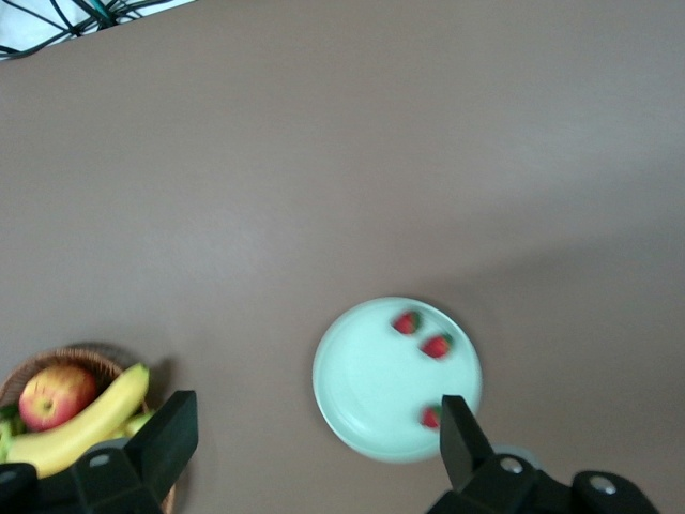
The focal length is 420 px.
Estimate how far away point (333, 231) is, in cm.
51.9
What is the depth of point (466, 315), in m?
0.518
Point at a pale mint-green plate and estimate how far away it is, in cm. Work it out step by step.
Position in the image: (375, 379)
Edge pixels: (340, 437), (449, 318)
Apparent span = sqrt((449 - 340)^2 + (437 - 318)^2) = 161 px
Actual span: about 20.1 cm
Depth = focal length * actual span / apparent span = 420 * 20.1 / 161 = 52.4 cm
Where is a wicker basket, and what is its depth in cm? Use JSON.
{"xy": [105, 366], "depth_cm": 50.9}
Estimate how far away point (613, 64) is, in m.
0.493
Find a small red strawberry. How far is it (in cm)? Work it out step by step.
Position in the image: (436, 347)
Edge pixels: (428, 355), (449, 334)
Apparent span = sqrt((449 - 428)^2 + (355 - 334)^2) = 30 px
Actual span: about 3.5 cm
Depth = focal length * actual span / apparent span = 420 * 3.5 / 30 = 49.0 cm
